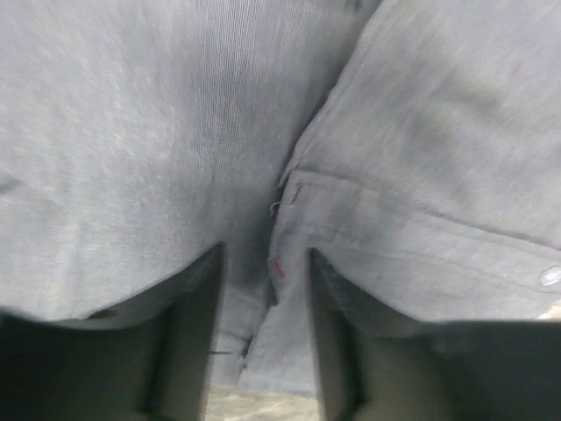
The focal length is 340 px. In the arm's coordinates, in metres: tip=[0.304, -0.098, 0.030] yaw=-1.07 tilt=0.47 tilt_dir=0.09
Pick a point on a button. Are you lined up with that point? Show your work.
Button: at (550, 276)
Where the gripper would land: (260, 234)
Error right in the image ≈ 0.144 m
Error up in the image ≈ -0.023 m
Image right, in the arm's axes = (cos(yaw), sin(yaw)) = (cos(-1.07), sin(-1.07)) = (0.480, -0.877)
Image up, in the arm's axes = (-sin(yaw), cos(yaw)) = (0.877, 0.480)
Move = error right × image right + error up × image up = 0.144 × (0.480, -0.877) + (-0.023) × (0.877, 0.480) = (0.049, -0.137) m
New position = tip + move = (0.304, -0.098) + (0.049, -0.137) = (0.353, -0.235) m
Length of the move = √(0.049² + (-0.137)²) = 0.145 m
Lined up (within 0.02 m)? 0.145 ≥ 0.02, so no
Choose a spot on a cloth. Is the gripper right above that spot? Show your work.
Cloth: at (154, 117)
Where the gripper would land: (260, 234)
Error right in the image ≈ -0.042 m
Error up in the image ≈ 0.055 m
Image right, in the arm's axes = (cos(yaw), sin(yaw)) = (cos(-1.07), sin(-1.07)) = (0.480, -0.877)
Image up, in the arm's axes = (-sin(yaw), cos(yaw)) = (0.877, 0.480)
Move = error right × image right + error up × image up = -0.042 × (0.480, -0.877) + 0.055 × (0.877, 0.480) = (0.028, 0.063) m
New position = tip + move = (0.304, -0.098) + (0.028, 0.063) = (0.332, -0.035) m
Length of the move = √(0.028² + 0.063²) = 0.069 m
Lined up (within 0.02 m)? 0.069 ≥ 0.02, so no
